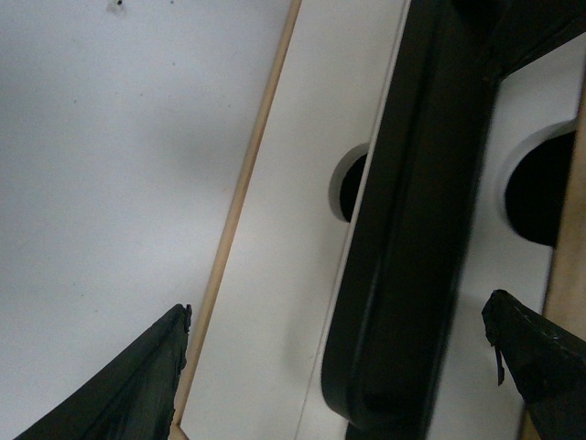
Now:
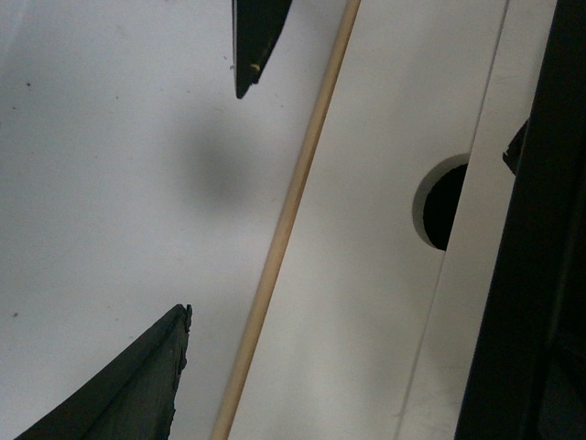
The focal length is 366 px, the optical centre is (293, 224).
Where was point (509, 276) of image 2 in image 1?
moved
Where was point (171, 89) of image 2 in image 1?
[125, 93]
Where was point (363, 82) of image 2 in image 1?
[301, 82]
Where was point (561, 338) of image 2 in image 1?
on the gripper
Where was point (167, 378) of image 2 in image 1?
on the gripper
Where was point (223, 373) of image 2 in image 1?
hidden
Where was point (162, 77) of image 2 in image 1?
[116, 82]
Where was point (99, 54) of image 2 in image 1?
[56, 63]
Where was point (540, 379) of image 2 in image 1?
on the gripper
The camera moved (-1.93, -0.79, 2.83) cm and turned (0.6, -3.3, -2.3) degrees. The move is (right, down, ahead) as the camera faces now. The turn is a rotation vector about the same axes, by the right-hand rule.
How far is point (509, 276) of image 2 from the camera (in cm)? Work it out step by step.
In image 1: it moved, so can't triangulate
Depth by eye ~ 8.5 cm
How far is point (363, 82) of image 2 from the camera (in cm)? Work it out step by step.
In image 1: (301, 82)
Lens distortion: small
Corrected for the turn = (301, 82) rotated by (-0.6, 3.3, 2.3) degrees = (328, 87)
Parallax in x = 328 - 363 = -35 px
Pixels from centre = 328 - 293 = 35 px
Depth = (focal length * move right - pixels from centre * move ahead) / parallax = (366 * (-1.93) - 35 * 2.83) / (-35) = (-706.38 - 99.05) / (-35) = -805.43 / (-35) = 23.0 cm
